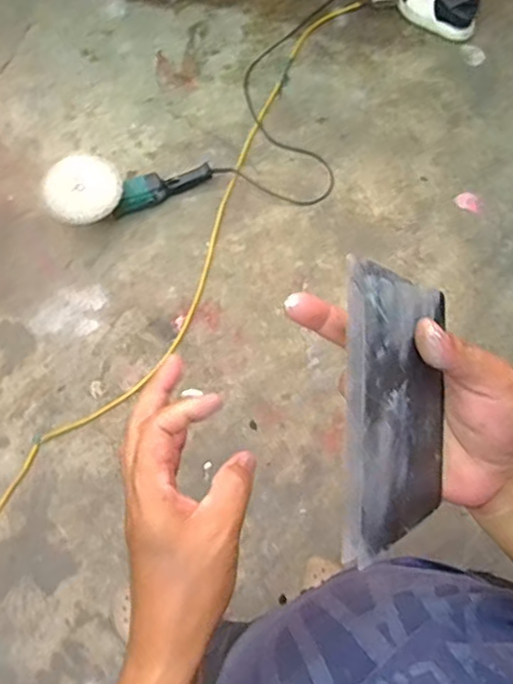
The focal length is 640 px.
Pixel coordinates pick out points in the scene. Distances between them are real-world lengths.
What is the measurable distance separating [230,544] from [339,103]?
1.920 m

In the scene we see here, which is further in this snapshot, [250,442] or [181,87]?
[181,87]

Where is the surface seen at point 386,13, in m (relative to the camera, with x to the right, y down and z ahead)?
(0.438, -1.109, 2.189)

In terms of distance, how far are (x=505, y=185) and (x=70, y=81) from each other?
1.468 metres

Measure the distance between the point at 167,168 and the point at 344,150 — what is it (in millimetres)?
545

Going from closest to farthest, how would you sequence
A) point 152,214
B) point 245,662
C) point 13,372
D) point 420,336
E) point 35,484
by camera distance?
point 420,336 < point 245,662 < point 35,484 < point 13,372 < point 152,214

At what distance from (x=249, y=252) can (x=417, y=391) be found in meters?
1.519

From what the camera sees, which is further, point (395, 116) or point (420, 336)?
point (395, 116)

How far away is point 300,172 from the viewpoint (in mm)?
1937

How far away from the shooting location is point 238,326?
5.765 ft

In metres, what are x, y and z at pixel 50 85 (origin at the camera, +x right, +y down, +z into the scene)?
(-0.703, -0.874, 2.167)

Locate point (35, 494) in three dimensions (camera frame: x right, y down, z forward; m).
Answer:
(-0.534, 0.367, 1.532)

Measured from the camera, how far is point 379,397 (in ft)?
1.058

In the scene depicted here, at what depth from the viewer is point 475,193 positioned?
74.92 inches

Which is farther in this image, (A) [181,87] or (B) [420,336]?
(A) [181,87]

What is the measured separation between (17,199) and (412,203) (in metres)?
1.186

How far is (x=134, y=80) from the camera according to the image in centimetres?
210.6

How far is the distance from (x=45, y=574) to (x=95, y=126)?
1370 mm

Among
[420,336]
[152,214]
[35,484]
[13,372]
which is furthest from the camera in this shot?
[152,214]

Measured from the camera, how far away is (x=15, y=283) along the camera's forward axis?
1.800 m

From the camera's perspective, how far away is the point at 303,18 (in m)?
2.265

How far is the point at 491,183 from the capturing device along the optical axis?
193.1 centimetres

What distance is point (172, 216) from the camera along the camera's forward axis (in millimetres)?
1898
